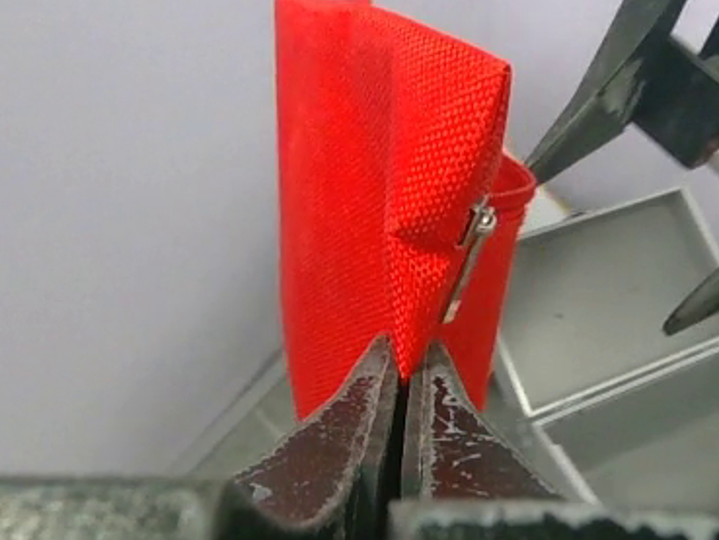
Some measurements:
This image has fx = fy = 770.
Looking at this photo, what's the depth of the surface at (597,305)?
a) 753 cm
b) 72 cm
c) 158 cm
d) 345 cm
b

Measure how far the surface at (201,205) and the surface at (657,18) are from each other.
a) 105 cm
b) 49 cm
b

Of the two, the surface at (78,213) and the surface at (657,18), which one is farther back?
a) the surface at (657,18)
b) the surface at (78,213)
b

